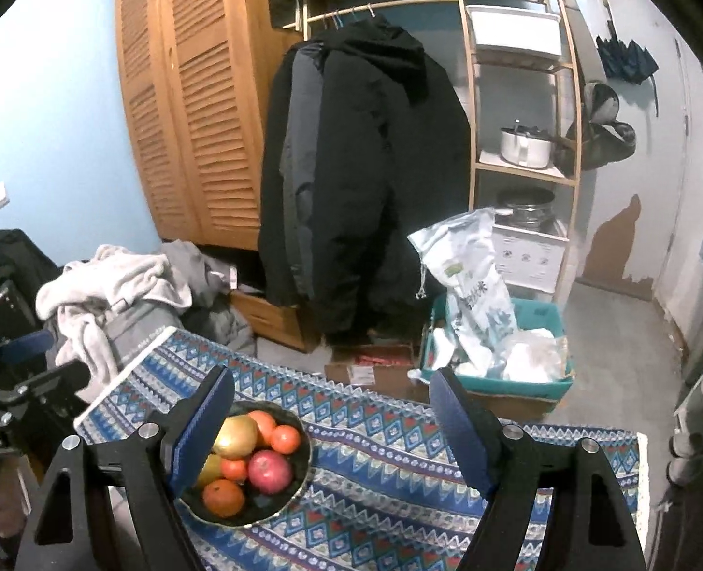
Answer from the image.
The estimated depth of point x=96, y=257 from the camera is 672 mm.
Looking through the camera, point x=160, y=185 is about 965 mm away.
Along the viewing axis, point x=370, y=291 lies beyond point x=358, y=431 by 343 mm.
The scene depth at point x=301, y=296 is 805 mm.
Point x=370, y=291 lies at a distance from point x=264, y=417 of about 437 mm.
The actual distance between point x=156, y=212 and point x=96, y=257 is close to 478 mm.
In this image, the depth of point x=264, y=417 is roughly 440 mm.
Measured from the camera, point x=156, y=212 is 1080 mm away.
